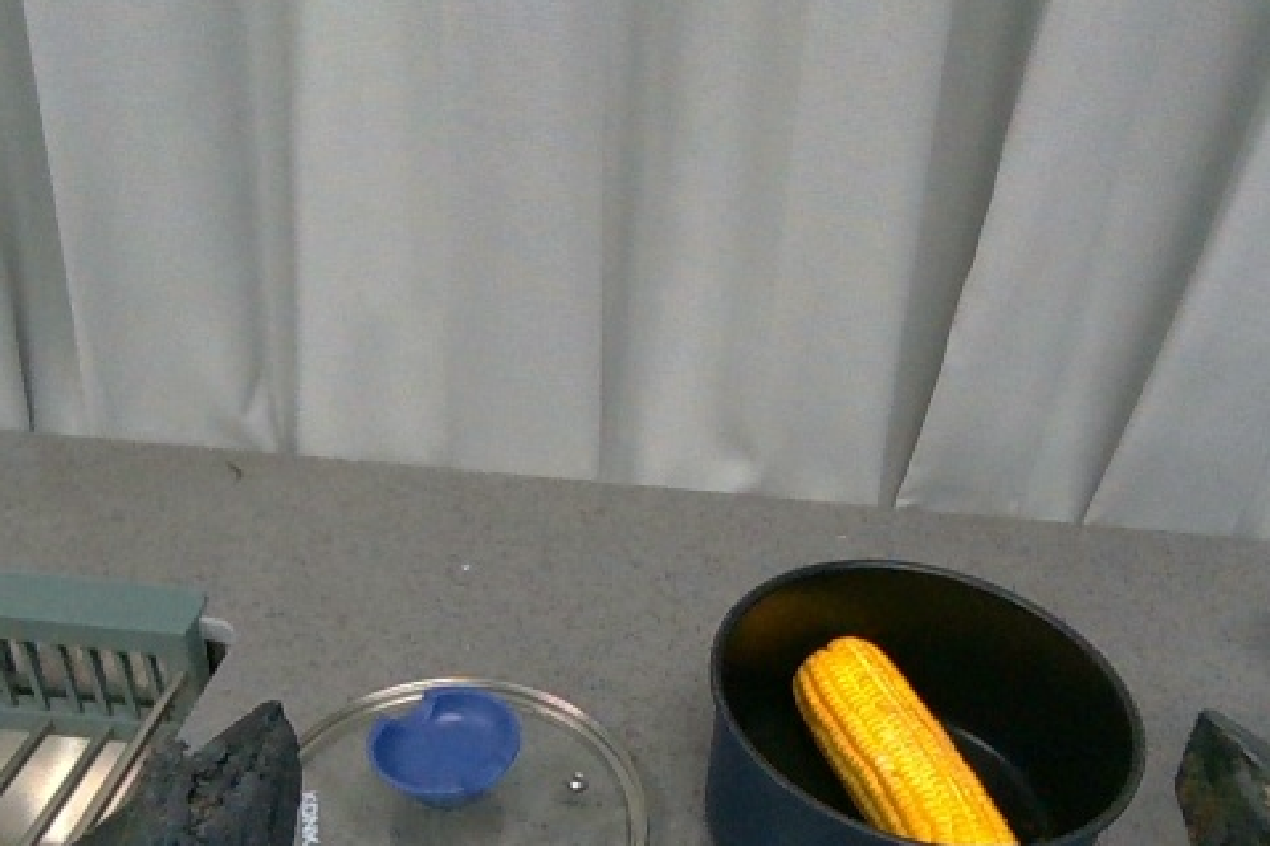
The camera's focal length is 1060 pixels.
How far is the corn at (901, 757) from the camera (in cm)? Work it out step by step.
True size ≈ 4.7 cm
Edge pixels: (848, 794), (942, 730)
Size in the image = sqrt((942 - 848)^2 + (794 - 730)^2) = 114 px
Distance from the camera = focal length * true size / size in the image = 1060 * 4.7 / 114 = 43.7 cm
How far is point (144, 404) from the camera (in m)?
0.707
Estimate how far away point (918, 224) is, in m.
0.599
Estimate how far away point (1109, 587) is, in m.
0.650
